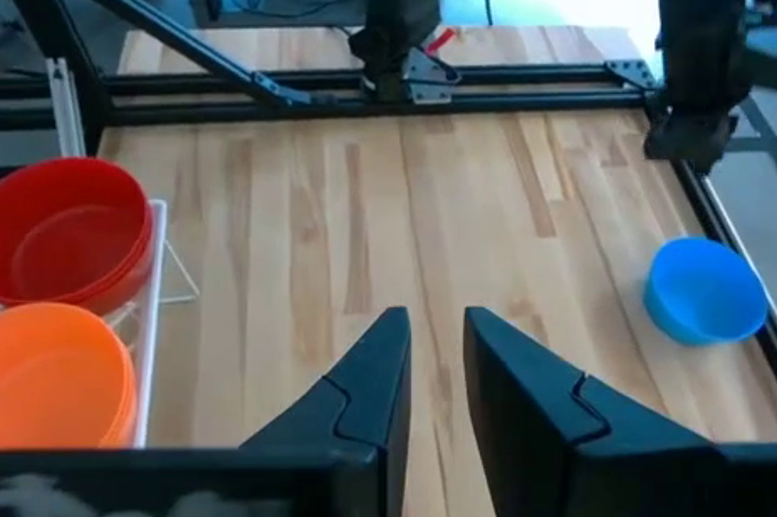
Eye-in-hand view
The move from the lone blue mini bowl at (705,291) to the red bowl at (52,230) in camera left/right, up/down and forward/back is 24 inches left, 2 inches up and 7 inches back.
Horizontal move in the image needed to bring the lone blue mini bowl at (705,291) to the orange bowl at (22,388): left.
the lone blue mini bowl at (705,291) is the destination; in depth from the camera, the orange bowl at (22,388) goes farther
Looking at the image, the red bowl at (52,230) is positioned relative to the orange bowl at (22,388) in this vertical direction: up.
